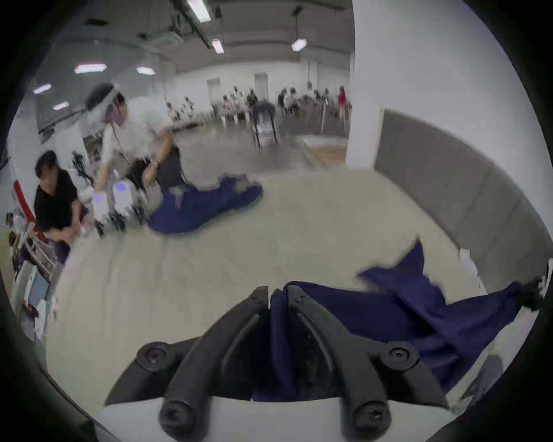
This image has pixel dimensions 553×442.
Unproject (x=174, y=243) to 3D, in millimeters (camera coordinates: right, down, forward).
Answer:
(-347, 75, 484)

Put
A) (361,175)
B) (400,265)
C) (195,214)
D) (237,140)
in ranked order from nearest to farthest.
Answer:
(400,265) < (195,214) < (361,175) < (237,140)

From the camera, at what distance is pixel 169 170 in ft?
2.866

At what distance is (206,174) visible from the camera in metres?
2.127

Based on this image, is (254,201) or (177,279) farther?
(254,201)

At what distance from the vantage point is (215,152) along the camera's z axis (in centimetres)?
277.2

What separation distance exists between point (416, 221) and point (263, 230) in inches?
24.72

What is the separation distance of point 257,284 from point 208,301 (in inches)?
5.16

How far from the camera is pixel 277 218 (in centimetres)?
56.1

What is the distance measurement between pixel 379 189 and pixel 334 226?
1.319ft

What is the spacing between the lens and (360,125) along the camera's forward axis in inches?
39.51

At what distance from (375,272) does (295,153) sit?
7.877 ft

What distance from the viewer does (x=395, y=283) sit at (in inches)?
13.34

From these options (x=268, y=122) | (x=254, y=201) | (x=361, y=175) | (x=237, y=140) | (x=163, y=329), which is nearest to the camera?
(x=163, y=329)

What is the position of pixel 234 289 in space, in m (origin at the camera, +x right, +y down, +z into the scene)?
(-0.104, 0.169, 0.376)

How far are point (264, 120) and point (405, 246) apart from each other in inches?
111.20

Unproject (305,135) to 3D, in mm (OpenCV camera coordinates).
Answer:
(641, -1939, 3345)

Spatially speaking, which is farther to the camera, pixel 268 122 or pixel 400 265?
pixel 268 122

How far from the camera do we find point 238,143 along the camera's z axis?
3094mm

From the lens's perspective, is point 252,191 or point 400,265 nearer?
point 400,265

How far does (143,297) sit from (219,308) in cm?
24.8

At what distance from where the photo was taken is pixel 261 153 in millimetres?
2541

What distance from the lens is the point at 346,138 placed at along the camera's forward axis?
3215mm
